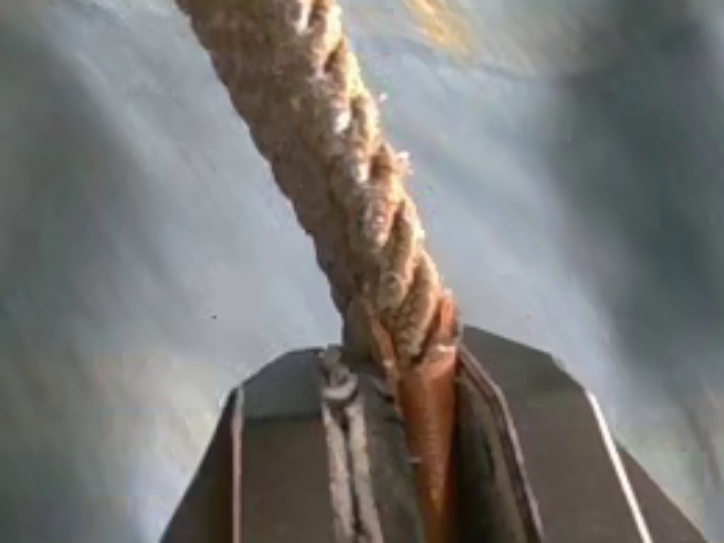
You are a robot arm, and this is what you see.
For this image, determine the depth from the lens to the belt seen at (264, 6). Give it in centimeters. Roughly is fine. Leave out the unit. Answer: 9
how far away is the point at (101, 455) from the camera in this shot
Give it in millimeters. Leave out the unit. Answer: 137
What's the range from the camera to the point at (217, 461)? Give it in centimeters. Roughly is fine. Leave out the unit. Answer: 7
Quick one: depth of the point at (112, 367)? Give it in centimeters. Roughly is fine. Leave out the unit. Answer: 14
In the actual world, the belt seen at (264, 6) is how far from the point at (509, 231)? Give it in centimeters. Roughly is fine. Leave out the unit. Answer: 14
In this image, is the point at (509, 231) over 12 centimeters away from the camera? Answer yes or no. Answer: yes
